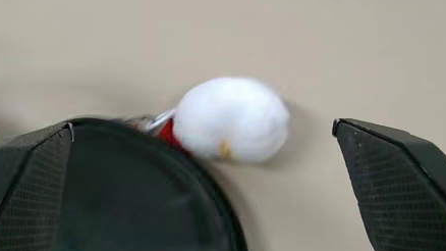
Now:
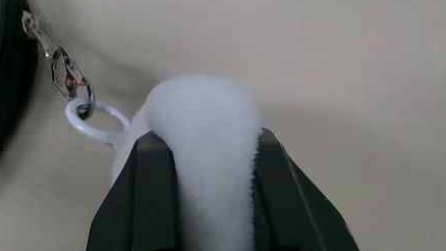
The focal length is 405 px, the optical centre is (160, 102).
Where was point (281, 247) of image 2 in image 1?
on the gripper
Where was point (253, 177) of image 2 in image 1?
on the gripper
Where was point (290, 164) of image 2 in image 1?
on the gripper
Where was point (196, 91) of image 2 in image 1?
moved
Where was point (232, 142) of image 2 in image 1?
moved
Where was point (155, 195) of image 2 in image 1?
on the gripper
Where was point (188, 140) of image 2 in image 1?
moved
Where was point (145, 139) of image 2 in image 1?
on the gripper
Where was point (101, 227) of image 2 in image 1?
on the gripper
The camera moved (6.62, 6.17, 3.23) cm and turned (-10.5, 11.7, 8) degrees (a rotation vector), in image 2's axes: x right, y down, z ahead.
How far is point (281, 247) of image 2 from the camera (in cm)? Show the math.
Same point in image 1: it moves with the camera, so can't triangulate
Depth by eye ≈ 5.6 cm
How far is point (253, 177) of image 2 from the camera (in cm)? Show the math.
Same point in image 1: it moves with the camera, so can't triangulate
Depth by eye ≈ 6.8 cm
